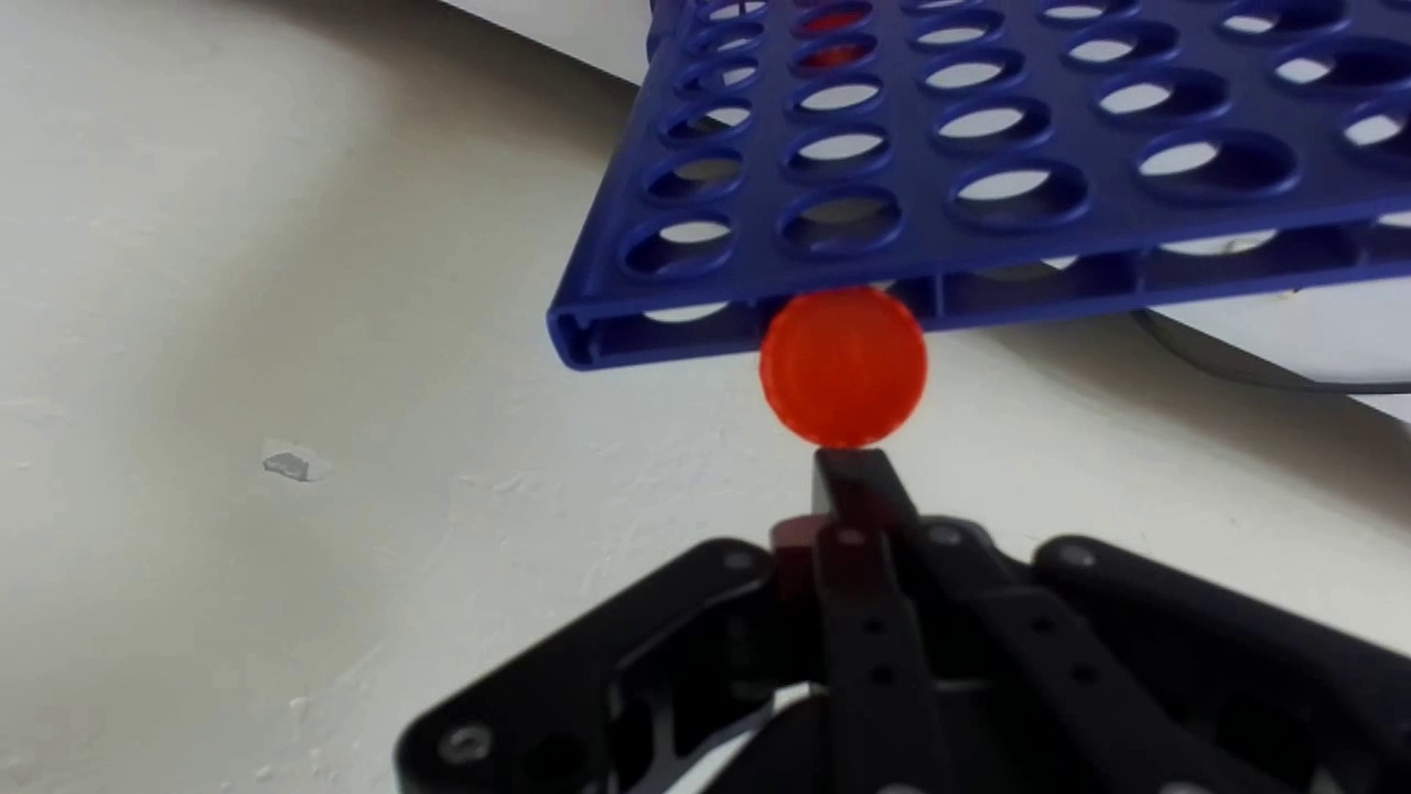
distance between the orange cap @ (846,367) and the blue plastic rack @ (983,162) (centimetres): 5.8
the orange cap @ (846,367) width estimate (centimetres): 3.1
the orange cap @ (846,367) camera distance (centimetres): 15.0
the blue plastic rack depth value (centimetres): 17.0
